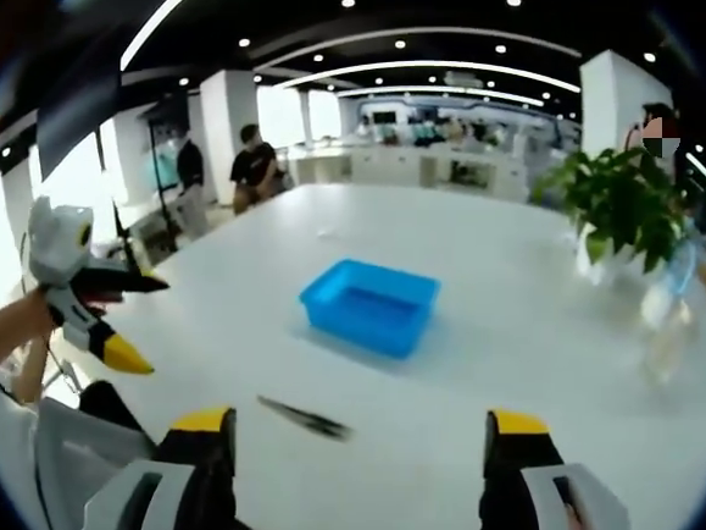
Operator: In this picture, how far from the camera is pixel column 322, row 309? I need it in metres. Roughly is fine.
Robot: Approximately 0.35 m.
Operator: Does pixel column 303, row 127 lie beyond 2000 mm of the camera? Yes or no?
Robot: Yes.
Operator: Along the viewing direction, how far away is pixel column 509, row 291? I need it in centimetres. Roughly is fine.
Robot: Approximately 42 cm.
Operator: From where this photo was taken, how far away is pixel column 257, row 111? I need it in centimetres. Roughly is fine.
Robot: Approximately 342 cm.
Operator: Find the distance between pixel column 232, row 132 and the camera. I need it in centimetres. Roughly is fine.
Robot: Approximately 313 cm.
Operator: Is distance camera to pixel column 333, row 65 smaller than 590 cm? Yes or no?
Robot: Yes.
